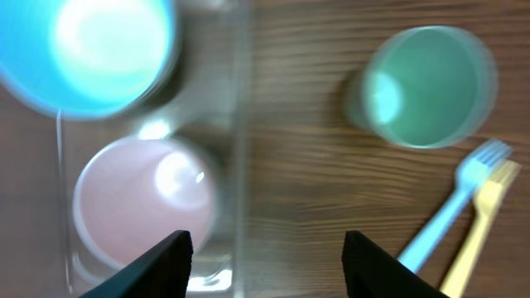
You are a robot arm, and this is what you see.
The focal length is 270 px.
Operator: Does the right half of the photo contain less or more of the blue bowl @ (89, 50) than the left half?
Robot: Less
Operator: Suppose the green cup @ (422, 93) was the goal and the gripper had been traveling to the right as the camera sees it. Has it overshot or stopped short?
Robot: Stopped short
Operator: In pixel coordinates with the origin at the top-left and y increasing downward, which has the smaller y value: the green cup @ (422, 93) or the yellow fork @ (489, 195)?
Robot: The green cup
